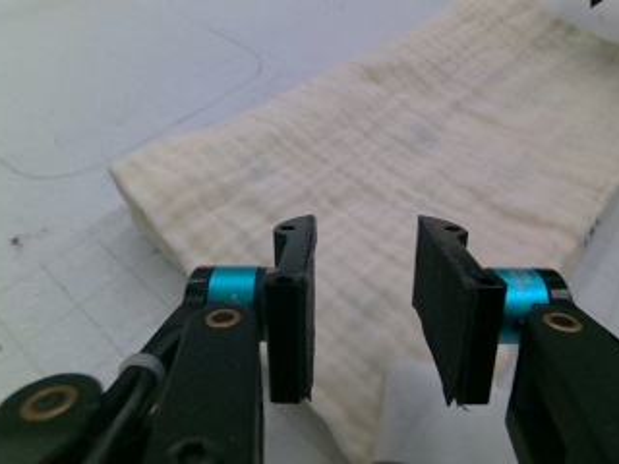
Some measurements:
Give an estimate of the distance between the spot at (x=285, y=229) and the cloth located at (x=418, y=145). The distance is about 13.2 cm.
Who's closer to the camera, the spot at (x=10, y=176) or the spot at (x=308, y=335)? The spot at (x=308, y=335), it seems.
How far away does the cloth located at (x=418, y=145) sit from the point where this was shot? Roughly 20.6 cm.
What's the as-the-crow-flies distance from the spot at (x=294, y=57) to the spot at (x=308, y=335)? Somewhere around 21.7 cm.
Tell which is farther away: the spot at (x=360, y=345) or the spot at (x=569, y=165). The spot at (x=569, y=165) is deeper.
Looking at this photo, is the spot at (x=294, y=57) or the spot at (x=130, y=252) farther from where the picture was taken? The farther one is the spot at (x=294, y=57).
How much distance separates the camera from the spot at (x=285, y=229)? About 9.6 cm from the camera.
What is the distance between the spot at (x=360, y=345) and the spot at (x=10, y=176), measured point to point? I get 16.0 cm.
